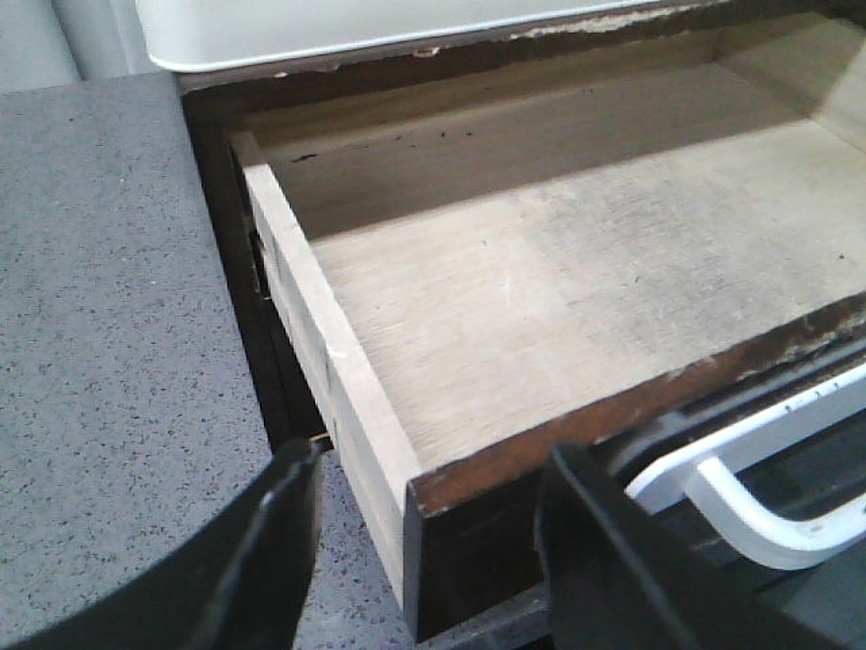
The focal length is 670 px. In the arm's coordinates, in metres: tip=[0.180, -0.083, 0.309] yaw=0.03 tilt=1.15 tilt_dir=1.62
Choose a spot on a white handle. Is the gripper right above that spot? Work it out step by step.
White handle: pixel (698, 470)
Spot straight below the gripper: (431, 497)
Gap right in the image ≈ 0.059 m
Gap up in the image ≈ 0.019 m
Image right, in the arm's axes = (cos(yaw), sin(yaw)) = (cos(0.03), sin(0.03)) = (1.000, 0.030)
Image up, in the arm's axes = (-sin(yaw), cos(yaw)) = (-0.030, 1.000)
Move = gap right * image right + gap up * image up = 0.059 * (1.000, 0.030) + 0.019 * (-0.030, 1.000) = (0.058, 0.021) m
New position = tip + move = (0.180, -0.083) + (0.058, 0.021) = (0.238, -0.062) m
Length of the move = sqrt(0.058^2 + 0.021^2) = 0.062 m
Lined up (within 0.02 m)? 0.062 >= 0.02, so no
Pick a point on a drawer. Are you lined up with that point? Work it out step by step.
Drawer: pixel (531, 253)
Spot straight below the gripper: (431, 497)
Gap right in the image ≈ 0.044 m
Gap up in the image ≈ 0.170 m
Image right, in the arm's axes = (cos(yaw), sin(yaw)) = (cos(0.03), sin(0.03)) = (1.000, 0.030)
Image up, in the arm's axes = (-sin(yaw), cos(yaw)) = (-0.030, 1.000)
Move = gap right * image right + gap up * image up = 0.044 * (1.000, 0.030) + 0.170 * (-0.030, 1.000) = (0.039, 0.171) m
New position = tip + move = (0.180, -0.083) + (0.039, 0.171) = (0.219, 0.088) m
Length of the move = sqrt(0.039^2 + 0.171^2) = 0.175 m
Lined up (within 0.02 m)? 0.175 >= 0.02, so no
